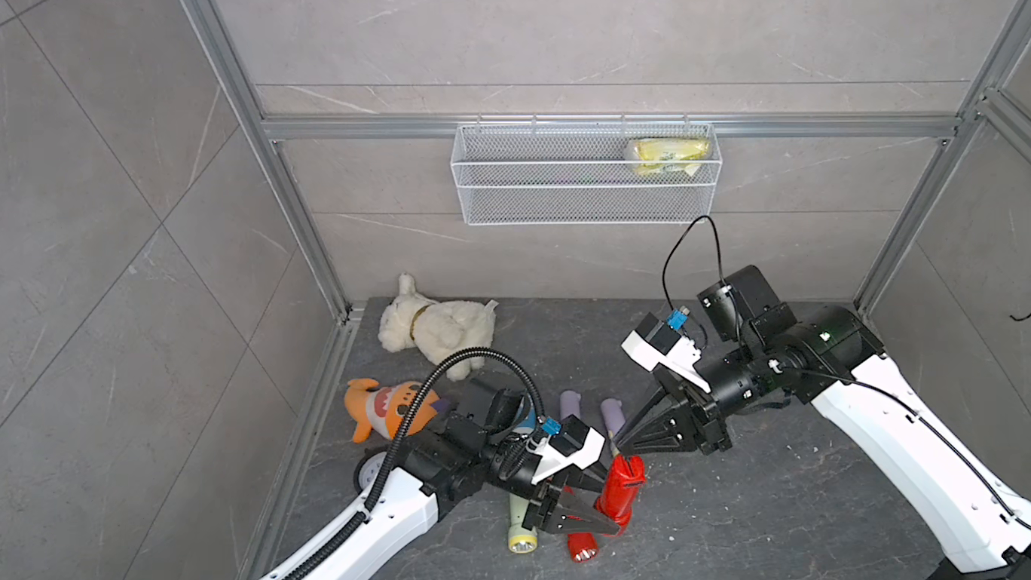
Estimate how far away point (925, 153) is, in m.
1.00
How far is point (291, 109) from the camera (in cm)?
92.8
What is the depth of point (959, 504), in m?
0.43
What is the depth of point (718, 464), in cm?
98.0
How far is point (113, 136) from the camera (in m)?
0.66
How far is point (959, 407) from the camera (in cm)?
98.5
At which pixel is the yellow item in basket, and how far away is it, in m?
(656, 154), 0.864 m
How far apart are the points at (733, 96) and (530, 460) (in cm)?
69.6
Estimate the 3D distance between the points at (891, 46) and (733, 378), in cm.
68.1
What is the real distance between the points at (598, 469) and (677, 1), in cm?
67.7
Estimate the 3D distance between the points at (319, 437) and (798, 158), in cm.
102.4
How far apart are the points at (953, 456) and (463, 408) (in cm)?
45.2
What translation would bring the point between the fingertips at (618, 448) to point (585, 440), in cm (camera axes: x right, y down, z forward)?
-3.4, -1.1, -1.4
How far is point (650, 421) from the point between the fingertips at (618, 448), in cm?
4.9
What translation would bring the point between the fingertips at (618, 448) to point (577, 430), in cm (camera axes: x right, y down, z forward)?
-4.2, -2.1, -1.2
